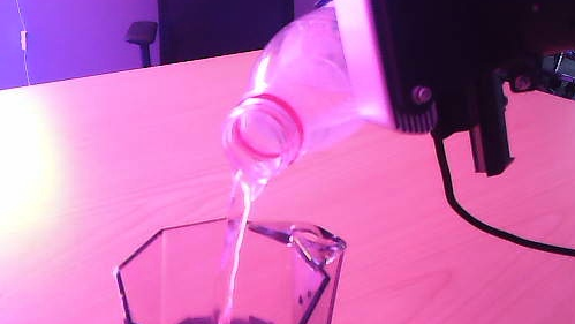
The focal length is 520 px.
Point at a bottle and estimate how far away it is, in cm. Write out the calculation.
Location: (297, 108)
Edges: (262, 53), (320, 148)
Apparent size = √((320 - 262)² + (148 - 53)²) = 111 px
Real size ≈ 5.1 cm
Depth = focal length · real size / apparent size = 520 · 5.1 / 111 = 23.9 cm
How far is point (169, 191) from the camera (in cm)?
46.2
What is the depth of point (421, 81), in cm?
20.6
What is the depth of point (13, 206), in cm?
43.2
